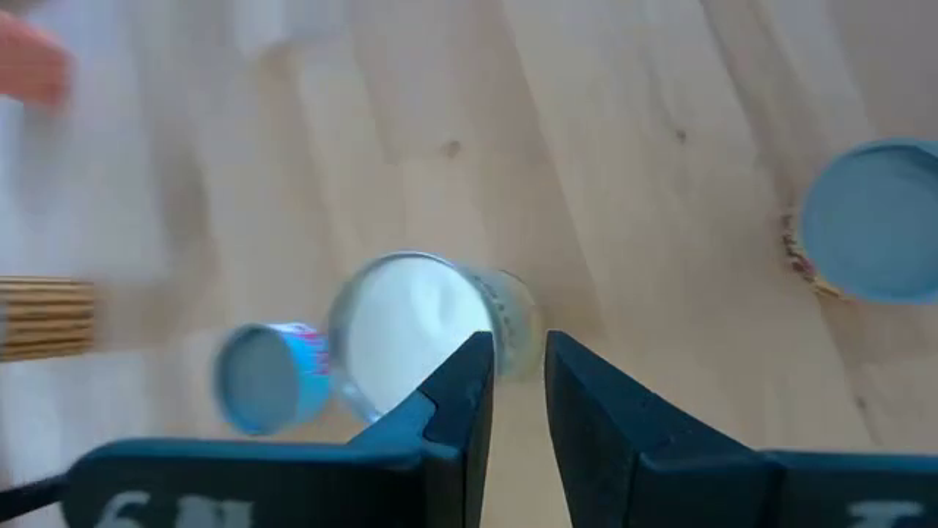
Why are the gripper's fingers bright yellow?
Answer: They aren't yellow; they're black.
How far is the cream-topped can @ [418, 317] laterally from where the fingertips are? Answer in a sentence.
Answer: The side-to-side move that centers the gripper on the cream-topped can @ [418, 317] is 3.0 cm to the left.
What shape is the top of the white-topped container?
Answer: The top is round.
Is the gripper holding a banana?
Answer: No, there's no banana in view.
